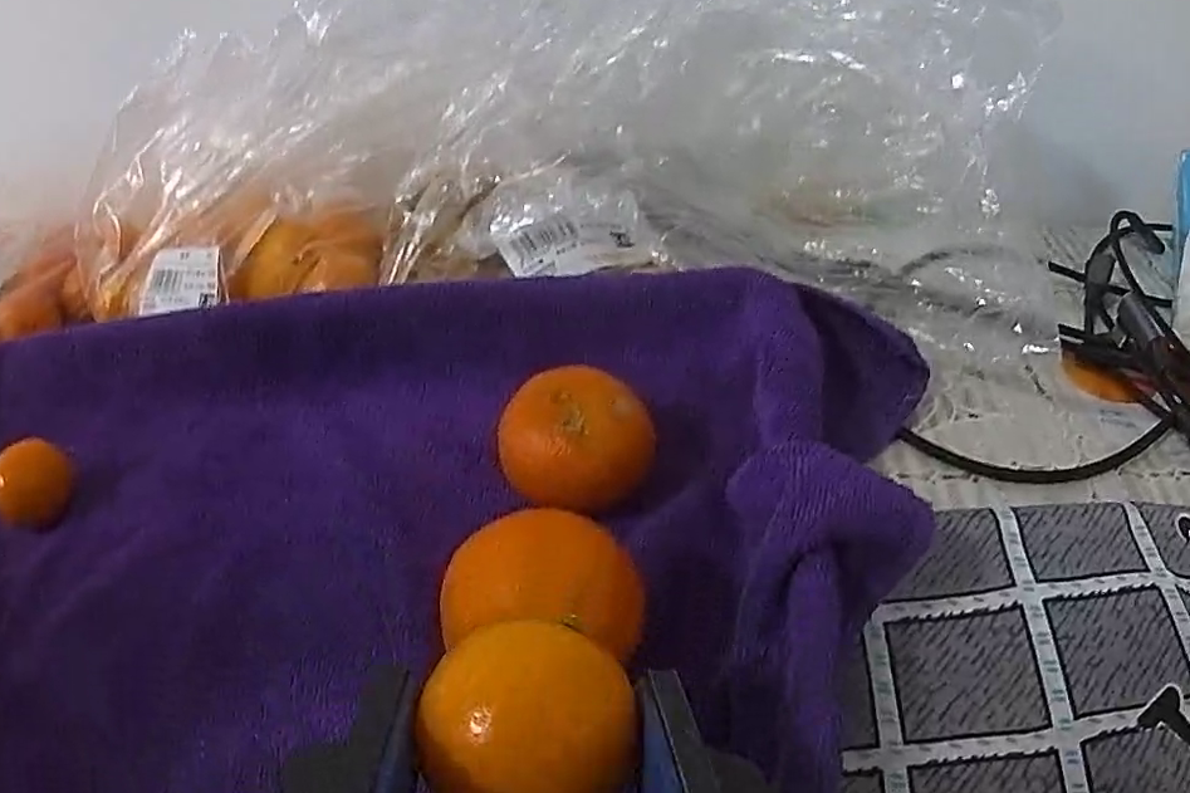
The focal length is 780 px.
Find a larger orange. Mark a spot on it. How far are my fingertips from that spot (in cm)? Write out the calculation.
Where the fingertips would meet: at (533, 707), depth ≈ 12.9 cm
Larger orange: at (577, 441), depth ≈ 19.0 cm
Forward = object depth − fingertip depth = 19.0 − 12.9 = 6.1 cm
Right of the fingertips ≈ 1.1 cm
Down from the fingertips ≈ -4.9 cm
Distance = √(forward² + right² + down²) = √(6.1² + 1.1² + (-4.9)²) = 7.9 cm
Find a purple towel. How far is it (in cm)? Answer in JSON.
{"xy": [284, 470], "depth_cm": 23.9}
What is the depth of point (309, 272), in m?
0.308
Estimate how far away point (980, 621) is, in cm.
16.2
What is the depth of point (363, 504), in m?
0.221
